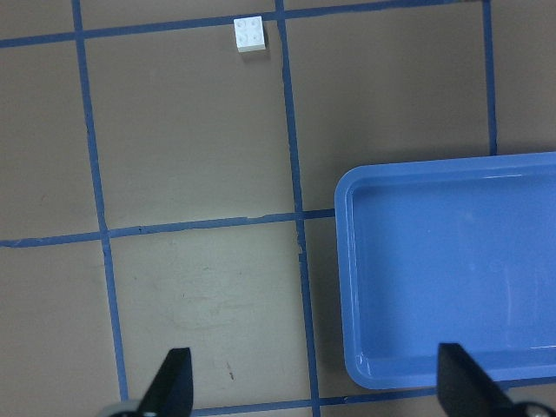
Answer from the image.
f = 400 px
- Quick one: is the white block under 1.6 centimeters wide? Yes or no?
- no
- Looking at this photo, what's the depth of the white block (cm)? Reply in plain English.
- The depth is 45.7 centimeters.
